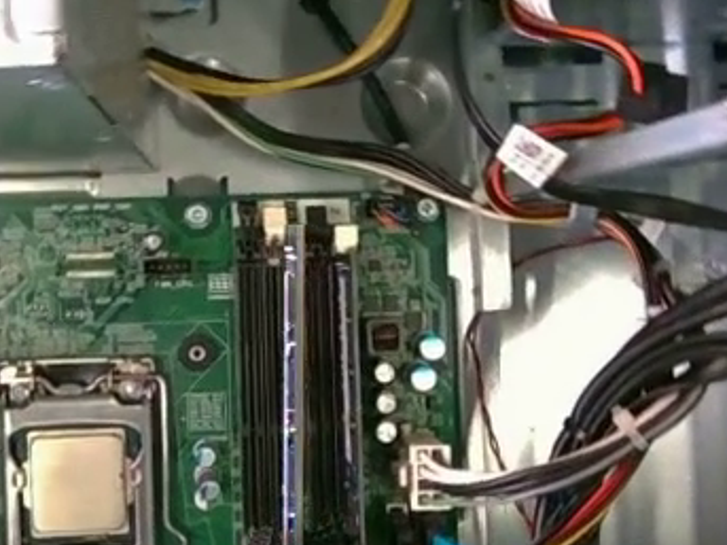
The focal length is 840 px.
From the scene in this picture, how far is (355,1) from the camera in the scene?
0.279 metres

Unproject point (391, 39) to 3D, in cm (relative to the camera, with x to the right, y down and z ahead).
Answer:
(0.7, -6.1, 22.0)

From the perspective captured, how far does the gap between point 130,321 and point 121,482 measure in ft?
0.162

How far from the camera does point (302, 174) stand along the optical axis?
0.894 feet

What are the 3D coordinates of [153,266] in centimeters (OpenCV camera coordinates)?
(-6.5, -0.2, 25.5)

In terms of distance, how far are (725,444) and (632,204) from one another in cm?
13.4

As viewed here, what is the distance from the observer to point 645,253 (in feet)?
0.816

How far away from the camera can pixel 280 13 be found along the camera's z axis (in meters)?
0.276

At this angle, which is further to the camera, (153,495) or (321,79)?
(153,495)

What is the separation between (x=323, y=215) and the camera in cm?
24.8

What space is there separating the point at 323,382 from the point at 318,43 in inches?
4.38

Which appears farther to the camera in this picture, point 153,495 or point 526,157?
point 153,495

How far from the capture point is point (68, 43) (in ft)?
0.410

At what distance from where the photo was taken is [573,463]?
0.224 metres

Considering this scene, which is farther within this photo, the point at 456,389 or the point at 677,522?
the point at 677,522

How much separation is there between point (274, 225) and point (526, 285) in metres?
0.093

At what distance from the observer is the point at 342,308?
0.250 metres
